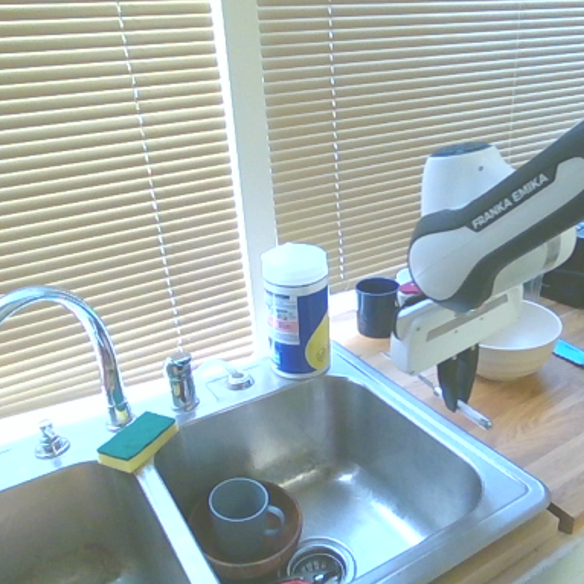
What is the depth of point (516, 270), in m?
0.555
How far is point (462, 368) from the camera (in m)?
0.776
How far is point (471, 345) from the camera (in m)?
0.762
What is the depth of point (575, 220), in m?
0.447
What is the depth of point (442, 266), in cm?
54.1
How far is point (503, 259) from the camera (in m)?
0.501
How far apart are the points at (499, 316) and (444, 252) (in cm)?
26.1
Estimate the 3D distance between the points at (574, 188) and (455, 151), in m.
0.209
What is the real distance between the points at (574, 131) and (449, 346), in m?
0.348
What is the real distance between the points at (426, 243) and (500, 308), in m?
0.251
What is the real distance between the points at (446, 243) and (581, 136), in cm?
14.8
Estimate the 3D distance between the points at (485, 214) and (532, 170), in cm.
5.6
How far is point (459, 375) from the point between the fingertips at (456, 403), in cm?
5.4
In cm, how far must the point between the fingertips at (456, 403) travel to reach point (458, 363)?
7.4
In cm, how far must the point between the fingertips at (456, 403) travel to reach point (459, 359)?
8.0
